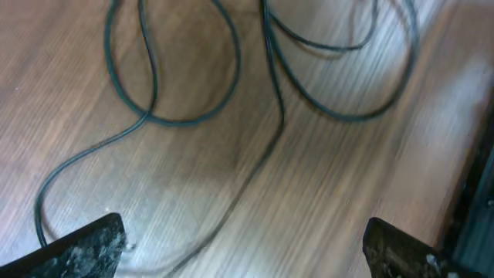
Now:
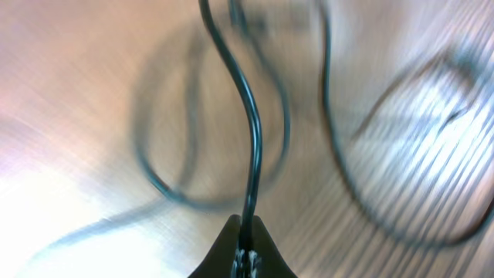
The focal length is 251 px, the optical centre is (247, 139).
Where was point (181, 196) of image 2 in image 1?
[154, 116]
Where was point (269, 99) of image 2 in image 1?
[216, 20]
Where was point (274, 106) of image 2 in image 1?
[221, 25]
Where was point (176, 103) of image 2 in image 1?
[131, 37]
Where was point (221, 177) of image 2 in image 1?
[188, 96]
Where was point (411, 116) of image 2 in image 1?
[340, 17]
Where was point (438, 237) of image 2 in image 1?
[367, 113]
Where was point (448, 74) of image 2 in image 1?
out of view
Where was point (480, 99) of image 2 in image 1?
out of view
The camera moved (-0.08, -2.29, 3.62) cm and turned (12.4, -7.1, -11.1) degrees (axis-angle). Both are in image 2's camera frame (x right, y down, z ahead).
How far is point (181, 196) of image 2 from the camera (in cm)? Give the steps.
Match in image 1: (154, 116)
Lens distortion: small
With the camera's turn undone = (154, 116) rotated by (-12.4, 7.1, 11.1) degrees = (189, 156)
Parallax in y = 156 - 196 = -40 px
Pixels from centre = 156 - 139 = 17 px
Depth = (focal length * move down - pixels from centre * move ahead) / parallax = (251 * (-2.29) - 17 * 3.62) / (-40) = (-574.79 - 61.54) / (-40) = -636.33 / (-40) = 15.9 cm
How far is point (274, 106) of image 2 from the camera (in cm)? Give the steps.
Match in image 1: (221, 25)
Lens distortion: small
With the camera's turn undone = (221, 25) rotated by (-12.4, 7.1, 11.1) degrees = (269, 86)
Parallax in y = 86 - 106 = -20 px
Pixels from centre = 86 - 139 = -53 px
Depth = (focal length * move down - pixels from centre * move ahead) / parallax = (251 * (-2.29) - (-53) * 3.62) / (-20) = (-574.79 - (-191.86)) / (-20) = -382.93 / (-20) = 19.1 cm
